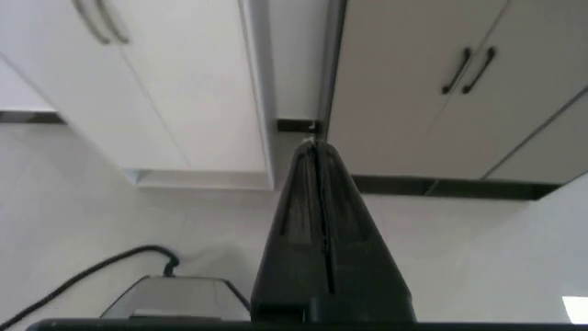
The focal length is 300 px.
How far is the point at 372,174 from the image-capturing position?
1183 millimetres

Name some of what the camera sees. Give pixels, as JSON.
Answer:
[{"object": "black cable", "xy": [92, 271]}, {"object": "white cabinet", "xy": [175, 83]}]

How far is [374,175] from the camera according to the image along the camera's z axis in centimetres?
119.9
